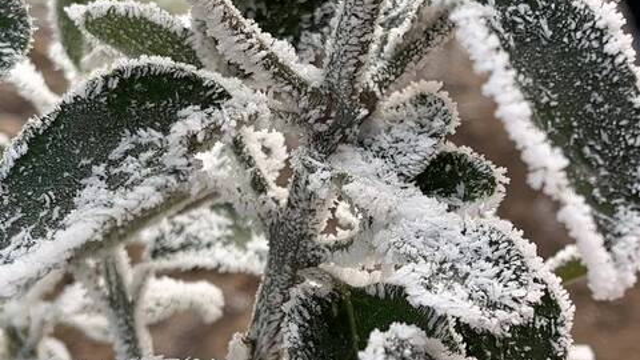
Q1. Identify the one closer to the camera: the branch located at (115, 302) or the frosted stem located at (283, 275).
[A] the frosted stem
[B] the branch
A1. A

Q2. Looking at the branch located at (115, 302), how wide is it in cm?
A2. 0.5 cm.

